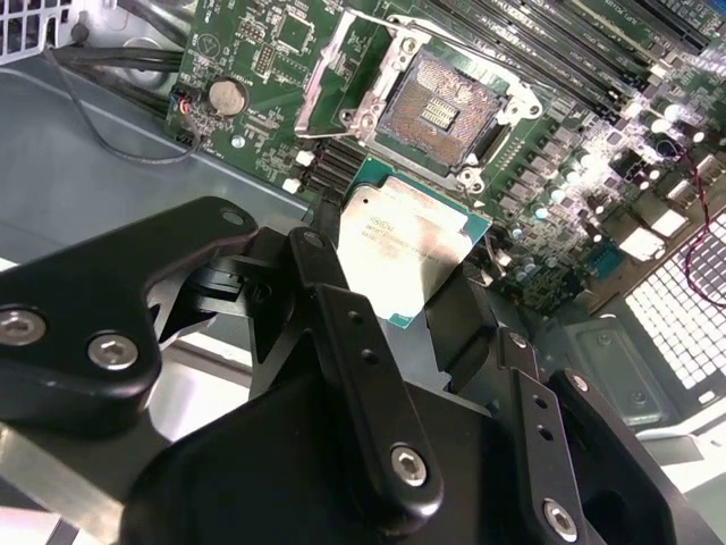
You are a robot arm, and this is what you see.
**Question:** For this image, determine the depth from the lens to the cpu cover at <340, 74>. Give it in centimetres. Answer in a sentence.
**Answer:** Measured from the camera, the cpu cover at <340, 74> is 25 centimetres away.

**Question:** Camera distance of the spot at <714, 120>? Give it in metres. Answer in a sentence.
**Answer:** Seen from the camera, the spot at <714, 120> lies at a depth of 0.26 metres.

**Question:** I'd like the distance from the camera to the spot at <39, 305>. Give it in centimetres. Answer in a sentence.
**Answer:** The camera is separated from the spot at <39, 305> by 6 centimetres.

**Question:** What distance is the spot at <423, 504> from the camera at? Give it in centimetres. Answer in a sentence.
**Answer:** The camera sees the spot at <423, 504> at a depth of 6 centimetres.

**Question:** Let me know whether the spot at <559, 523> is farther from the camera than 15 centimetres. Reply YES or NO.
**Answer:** NO

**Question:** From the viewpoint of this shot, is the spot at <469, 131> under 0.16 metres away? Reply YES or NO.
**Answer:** NO

